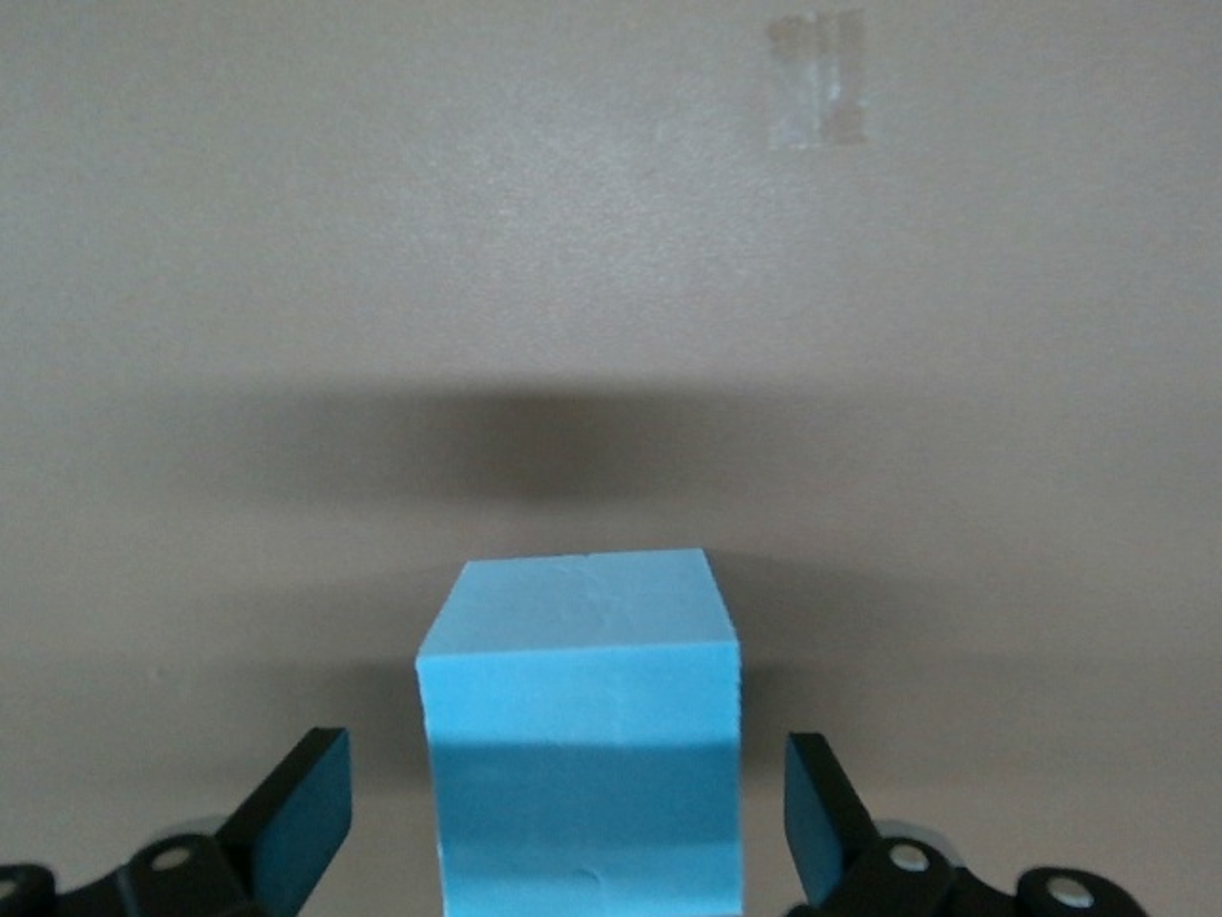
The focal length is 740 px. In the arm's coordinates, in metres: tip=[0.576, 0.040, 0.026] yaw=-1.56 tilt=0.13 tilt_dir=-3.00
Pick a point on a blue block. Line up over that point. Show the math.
Blue block: pixel (579, 677)
Spot straight below the gripper: (570, 746)
Offset right in the picture ≈ 0.003 m
Offset up in the picture ≈ 0.028 m
Picture right, in the arm's axes = (cos(yaw), sin(yaw)) = (cos(-1.56), sin(-1.56)) = (0.011, -1.000)
Picture up, in the arm's axes = (-sin(yaw), cos(yaw)) = (1.000, 0.011)
Move = offset right × picture right + offset up × picture up = 0.003 × (0.011, -1.000) + 0.028 × (1.000, 0.011) = (0.028, -0.003) m
New position = tip + move = (0.576, 0.040) + (0.028, -0.003) = (0.604, 0.037) m
Distance to move = √(0.028² + (-0.003)²) = 0.028 m
Lined up before the move (within 0.02 m)? 0.028 ≥ 0.02, so no
